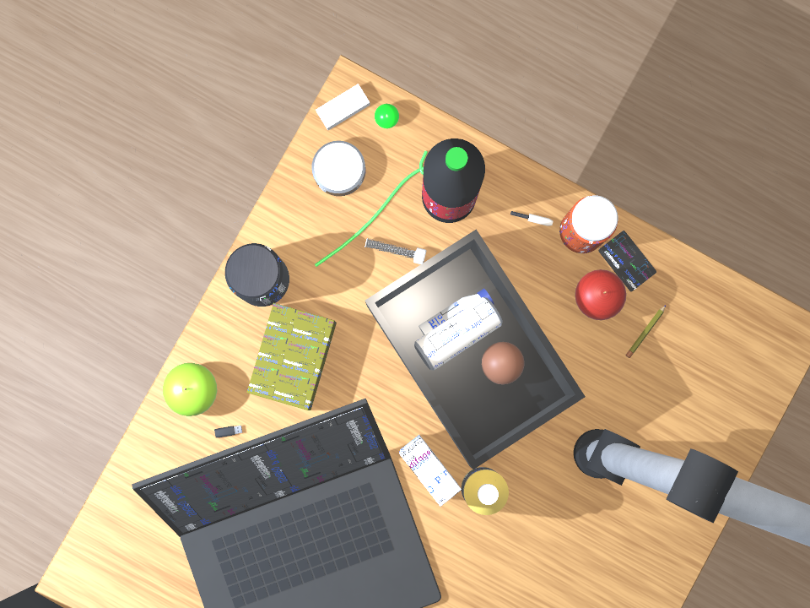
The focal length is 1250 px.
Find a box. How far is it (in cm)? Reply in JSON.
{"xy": [429, 470], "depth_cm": 180.8}
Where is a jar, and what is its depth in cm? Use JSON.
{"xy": [256, 274], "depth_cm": 187.9}
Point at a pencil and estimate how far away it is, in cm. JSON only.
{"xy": [645, 332], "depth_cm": 199.4}
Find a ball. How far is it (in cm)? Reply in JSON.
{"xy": [386, 116], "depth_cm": 199.1}
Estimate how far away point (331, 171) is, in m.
1.988
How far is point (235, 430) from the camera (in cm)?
198.3
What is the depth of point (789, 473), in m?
2.756
